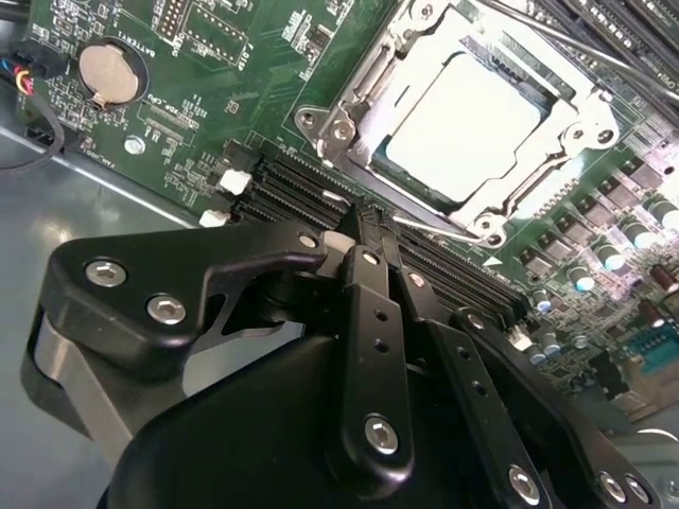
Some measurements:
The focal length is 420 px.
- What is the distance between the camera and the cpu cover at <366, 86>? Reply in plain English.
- It's roughly 14.1 cm from the lens.
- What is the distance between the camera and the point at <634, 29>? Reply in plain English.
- It's roughly 13.1 cm from the lens.
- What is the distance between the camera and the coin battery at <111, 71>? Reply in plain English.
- It's roughly 14.3 cm from the lens.
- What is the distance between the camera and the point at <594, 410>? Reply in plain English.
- It's roughly 22.2 cm from the lens.
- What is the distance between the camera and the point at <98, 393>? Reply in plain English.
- It's roughly 6.5 cm from the lens.
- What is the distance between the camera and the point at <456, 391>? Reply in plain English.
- It's roughly 8.0 cm from the lens.
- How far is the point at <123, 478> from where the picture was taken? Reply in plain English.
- About 5.1 cm.
